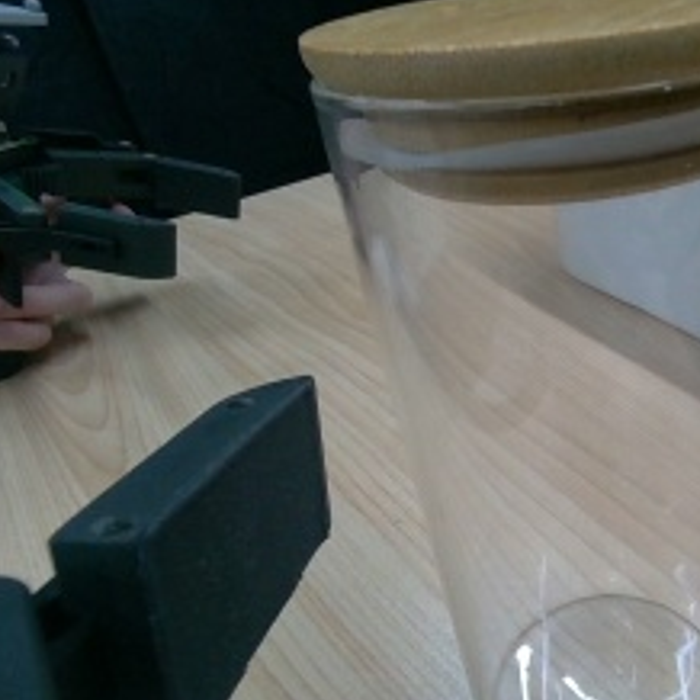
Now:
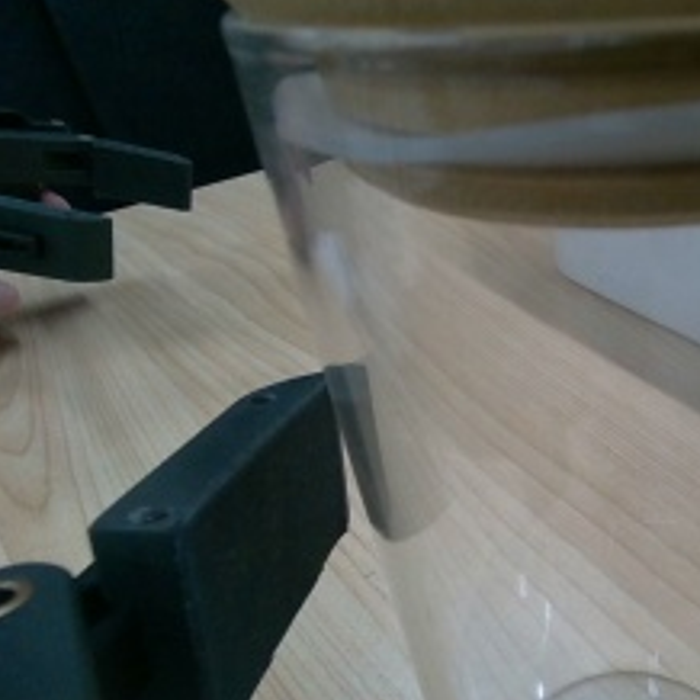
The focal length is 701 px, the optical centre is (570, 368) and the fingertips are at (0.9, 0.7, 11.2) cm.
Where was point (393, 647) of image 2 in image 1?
[416, 577]
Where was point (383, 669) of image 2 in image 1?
[408, 593]
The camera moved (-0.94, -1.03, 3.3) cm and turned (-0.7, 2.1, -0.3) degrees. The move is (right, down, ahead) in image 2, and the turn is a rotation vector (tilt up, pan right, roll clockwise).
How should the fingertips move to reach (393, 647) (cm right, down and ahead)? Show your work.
Match in image 1: (416, 577)
Lens distortion: small
With the camera's turn undone = (416, 577) rotated by (0.7, -2.1, 0.3) degrees = (388, 569)
Parallax in y = 569 − 647 = -78 px
Pixels from centre = 569 − 368 = 201 px
Depth = (focal length × move down − pixels from centre × move ahead) / parallax = (701 × (-1.03) − 201 × 3.3) / (-78) = (-722.03 − 663.3) / (-78) = -1385.33 / (-78) = 17.8 cm
Right of the camera = (x − centre x) × depth / focal length = (393 − 570) × 17.8 / 701 = -4.5 cm
Down from the camera = (y − centre y) × depth / focal length = (647 − 368) × 17.8 / 701 = 7.1 cm
Offset = (right, down, depth) − fingertips = (-4.5, 7.1, 17.8) − (0.9, 0.7, 11.2) = (-5.4, 6.4, 6.6) cm
Is that point where the fingertips would close? no
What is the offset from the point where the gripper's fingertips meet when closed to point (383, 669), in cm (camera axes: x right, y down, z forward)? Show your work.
Match in image 1: (408, 593)
Lens distortion: small
With the camera's turn undone = (408, 593) rotated by (0.7, -2.1, 0.3) degrees = (380, 585)
Parallax in y = 585 − 669 = -84 px
Pixels from centre = 585 − 368 = 217 px
Depth = (focal length × move down − pixels from centre × move ahead) / parallax = (701 × (-1.03) − 217 × 3.3) / (-84) = (-722.03 − 716.1) / (-84) = -1438.13 / (-84) = 17.1 cm
Right of the camera = (x − centre x) × depth / focal length = (383 − 570) × 17.1 / 701 = -4.6 cm
Down from the camera = (y − centre y) × depth / focal length = (669 − 368) × 17.1 / 701 = 7.3 cm
Offset = (right, down, depth) − fingertips = (-4.6, 7.3, 17.1) − (0.9, 0.7, 11.2) = (-5.5, 6.6, 5.9) cm
Is that point where the fingertips would close? no
